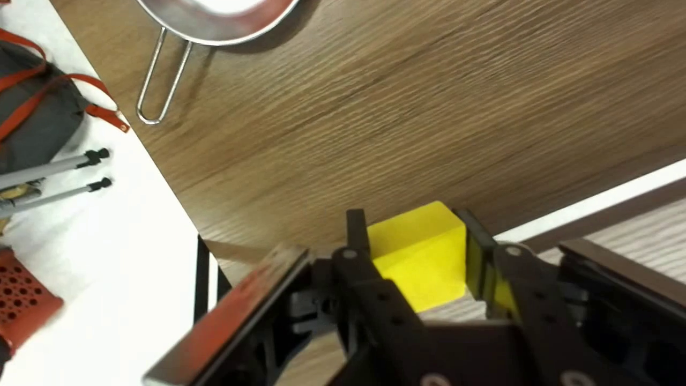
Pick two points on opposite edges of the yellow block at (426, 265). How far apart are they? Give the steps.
Physical size: about 3.9 cm
Opposite edges: (407, 212), (441, 304)
Size in pixels = sqrt((441 - 407)^2 + (304 - 212)^2) = 98 px
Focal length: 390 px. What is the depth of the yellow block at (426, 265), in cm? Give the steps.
Depth = focal length * physical size / size in pixels = 390 * 3.9 / 98 = 15.5 cm
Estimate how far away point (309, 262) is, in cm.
12.1
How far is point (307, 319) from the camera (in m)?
0.118
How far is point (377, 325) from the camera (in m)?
0.086
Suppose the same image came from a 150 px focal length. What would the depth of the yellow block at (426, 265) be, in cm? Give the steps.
Depth = focal length * physical size / size in pixels = 150 * 3.9 / 98 = 6.0 cm
